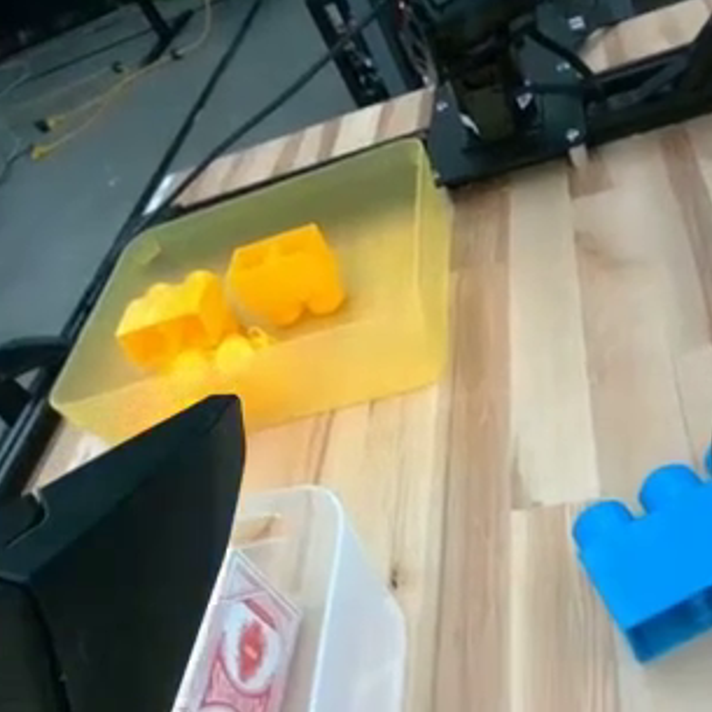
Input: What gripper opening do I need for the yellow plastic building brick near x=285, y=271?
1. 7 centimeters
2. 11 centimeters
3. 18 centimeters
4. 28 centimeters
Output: 1. 7 centimeters
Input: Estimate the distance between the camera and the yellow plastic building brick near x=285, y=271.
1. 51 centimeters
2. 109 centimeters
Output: 1. 51 centimeters
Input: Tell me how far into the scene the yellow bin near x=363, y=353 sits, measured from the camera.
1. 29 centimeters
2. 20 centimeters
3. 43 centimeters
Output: 3. 43 centimeters
